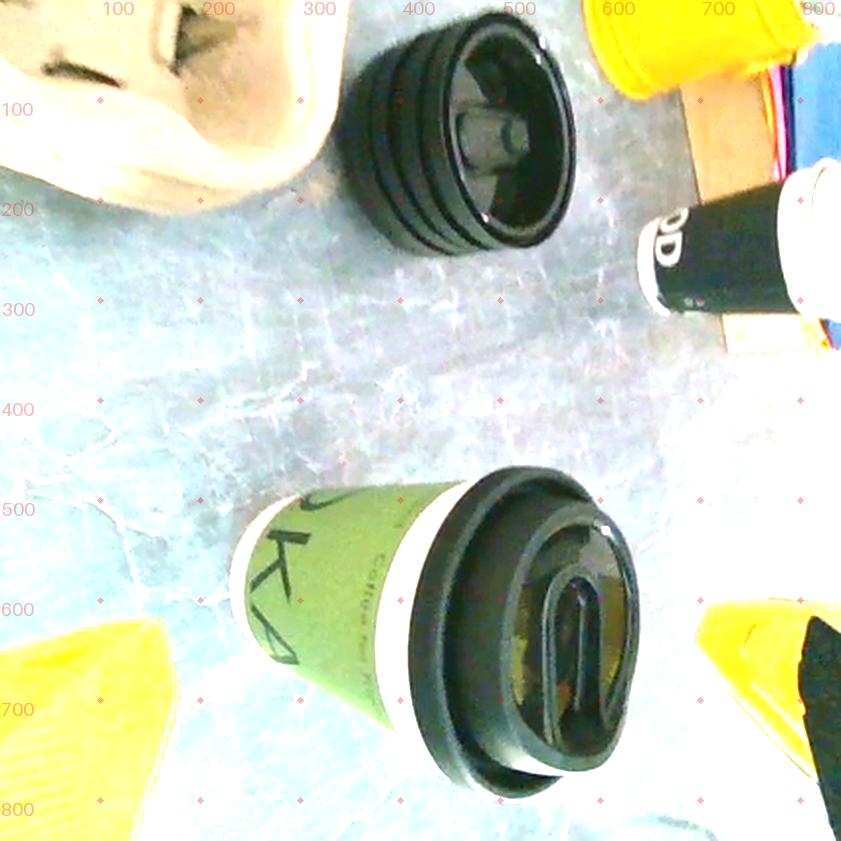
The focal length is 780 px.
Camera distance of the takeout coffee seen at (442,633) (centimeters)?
It's 18.8 cm away.

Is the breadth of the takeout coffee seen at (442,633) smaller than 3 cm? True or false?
False.

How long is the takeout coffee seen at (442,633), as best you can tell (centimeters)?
My estimate is 11.4 cm.

